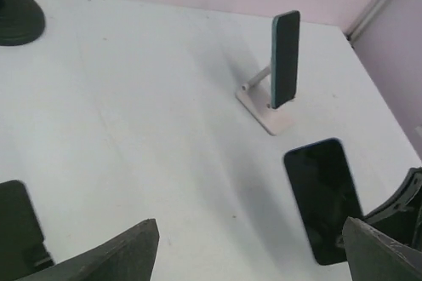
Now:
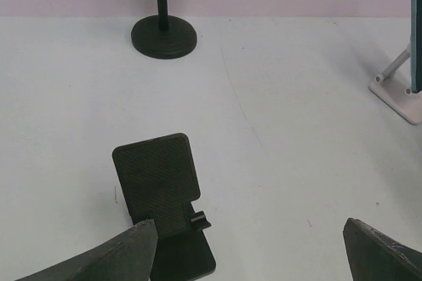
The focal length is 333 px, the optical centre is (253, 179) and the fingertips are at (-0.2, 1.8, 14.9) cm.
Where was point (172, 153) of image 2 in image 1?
[5, 203]
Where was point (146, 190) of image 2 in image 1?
out of view
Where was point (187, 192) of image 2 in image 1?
[28, 239]
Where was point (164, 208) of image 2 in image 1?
[0, 258]
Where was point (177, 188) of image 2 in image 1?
[15, 237]
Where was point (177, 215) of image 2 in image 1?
[17, 262]
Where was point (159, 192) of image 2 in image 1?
out of view
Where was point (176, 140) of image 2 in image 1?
[10, 188]
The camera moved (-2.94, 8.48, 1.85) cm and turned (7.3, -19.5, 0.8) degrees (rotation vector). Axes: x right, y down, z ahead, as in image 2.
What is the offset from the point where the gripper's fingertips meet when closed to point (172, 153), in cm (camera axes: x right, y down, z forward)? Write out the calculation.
In image 1: (5, 203)
Lens distortion: small
With the camera's turn undone = (5, 203) rotated by (-7.3, 19.5, -0.8) degrees = (148, 241)
Parallax in y = 241 - 153 = 88 px
Pixels from centre = 241 - 179 = 62 px
Depth = (focal length * move down - pixels from centre * move ahead) / parallax = (333 * 8.48 - 62 * 1.85) / 88 = (2823.84 - 114.7) / 88 = 2709.14 / 88 = 30.8 cm
Right of the camera = (x - centre x) * depth / focal length = (172 - 253) * 30.8 / 333 = -7.5 cm
Down from the camera = (y - centre y) * depth / focal length = (153 - 179) * 30.8 / 333 = -2.4 cm
Offset = (right, down, depth) - fingertips = (-7.5, -2.4, 30.8) - (-0.2, 1.8, 14.9) = (-7.3, -4.2, 15.9) cm
Would closing now pinch that exact spot? no
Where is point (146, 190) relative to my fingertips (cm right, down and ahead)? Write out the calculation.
In image 1: out of view, so can't triangulate
Estimated depth: about 30.5 cm
Right of the camera = (x - centre x) * depth / focal length = (146 - 253) * 30.5 / 333 = -9.8 cm
Down from the camera = (y - centre y) * depth / focal length = (190 - 179) * 30.5 / 333 = 1.0 cm
Offset = (right, down, depth) - fingertips = (-9.8, 1.0, 30.5) - (-0.2, 1.8, 14.9) = (-9.6, -0.8, 15.6) cm
Would closing now pinch that exact spot? no
